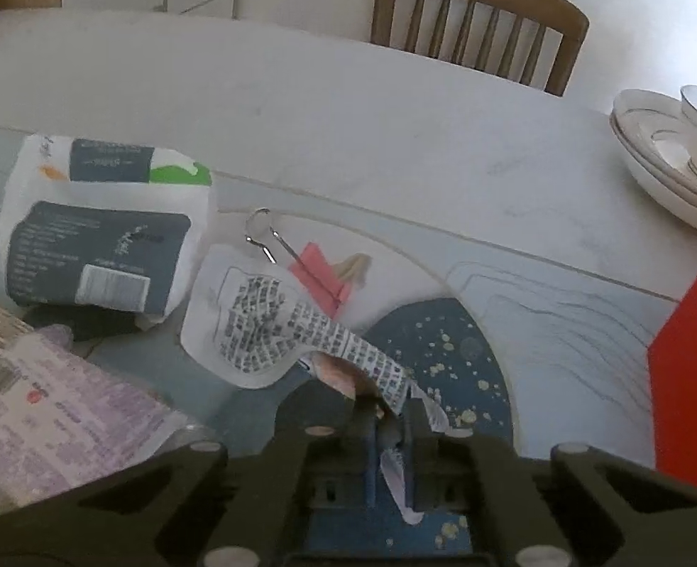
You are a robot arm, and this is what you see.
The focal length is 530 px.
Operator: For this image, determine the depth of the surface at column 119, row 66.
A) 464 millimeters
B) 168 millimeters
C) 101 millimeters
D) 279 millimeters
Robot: A) 464 millimeters
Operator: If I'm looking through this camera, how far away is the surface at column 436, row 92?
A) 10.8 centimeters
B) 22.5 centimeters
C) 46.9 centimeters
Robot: C) 46.9 centimeters
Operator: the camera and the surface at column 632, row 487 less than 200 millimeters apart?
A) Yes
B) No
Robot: A) Yes
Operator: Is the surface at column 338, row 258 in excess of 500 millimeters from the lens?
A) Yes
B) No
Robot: B) No
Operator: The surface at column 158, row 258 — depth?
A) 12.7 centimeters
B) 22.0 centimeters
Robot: B) 22.0 centimeters
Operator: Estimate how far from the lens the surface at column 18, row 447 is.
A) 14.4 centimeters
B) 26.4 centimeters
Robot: A) 14.4 centimeters
